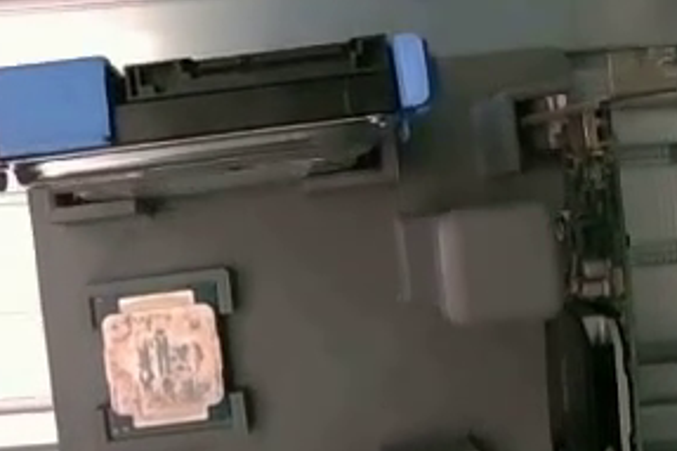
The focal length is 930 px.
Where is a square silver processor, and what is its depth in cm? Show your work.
Location: (161, 341)
Endpoints: (155, 293), (171, 425)
Apparent size = √((171 − 155)² + (425 − 293)²) = 133 px
Physical size ≈ 5.0 cm
Depth = focal length × physical size ÷ apparent size = 930 × 5.0 ÷ 133 = 35.0 cm
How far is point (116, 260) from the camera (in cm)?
36.2
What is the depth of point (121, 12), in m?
0.370
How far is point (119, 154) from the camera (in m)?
0.217
